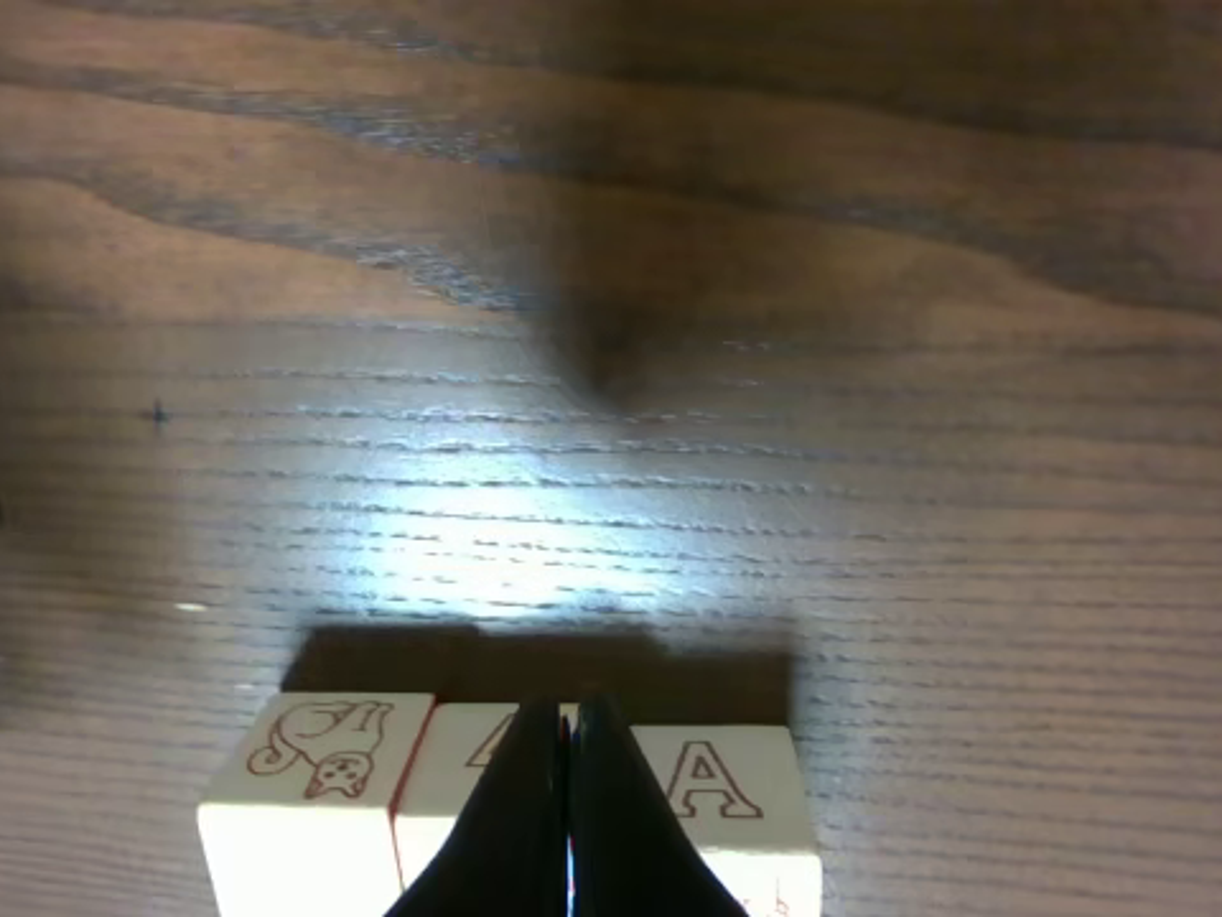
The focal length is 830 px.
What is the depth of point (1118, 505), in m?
0.122
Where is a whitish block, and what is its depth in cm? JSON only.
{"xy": [309, 780], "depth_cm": 12.4}
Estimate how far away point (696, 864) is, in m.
0.058
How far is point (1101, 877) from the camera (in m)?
0.142
